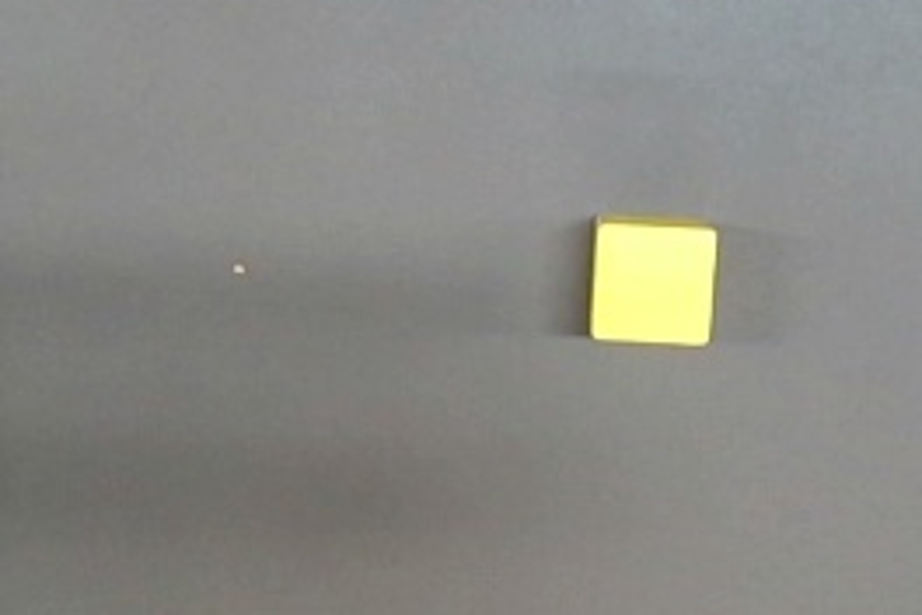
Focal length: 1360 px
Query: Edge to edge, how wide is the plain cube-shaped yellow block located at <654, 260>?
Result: about 4.9 cm
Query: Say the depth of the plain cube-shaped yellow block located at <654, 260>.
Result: about 56.3 cm
